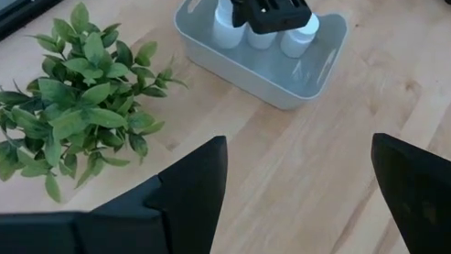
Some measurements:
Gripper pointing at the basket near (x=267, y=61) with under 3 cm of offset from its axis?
No.
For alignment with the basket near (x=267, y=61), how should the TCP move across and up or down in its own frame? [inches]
0.6 in to the left, 2.1 in down.
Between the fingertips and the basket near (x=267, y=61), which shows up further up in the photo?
The basket near (x=267, y=61).
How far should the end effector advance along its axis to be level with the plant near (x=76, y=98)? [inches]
4.9 in.
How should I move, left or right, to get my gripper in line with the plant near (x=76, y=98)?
Left.
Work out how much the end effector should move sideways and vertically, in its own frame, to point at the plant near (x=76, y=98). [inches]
6.6 in to the left, 1.2 in down.
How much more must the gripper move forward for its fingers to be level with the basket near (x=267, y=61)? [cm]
32.8 cm.
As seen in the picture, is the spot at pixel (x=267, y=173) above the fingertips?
No.
